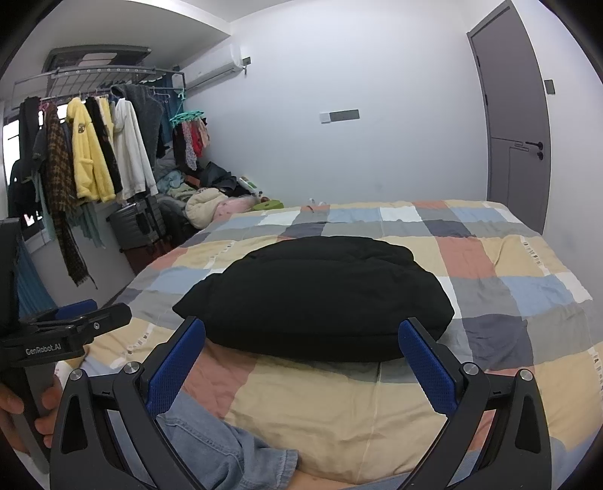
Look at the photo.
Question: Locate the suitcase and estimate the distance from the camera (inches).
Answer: (132, 222), 65.3 inches

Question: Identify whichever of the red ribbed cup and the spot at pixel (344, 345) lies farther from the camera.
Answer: No red ribbed cup visible.

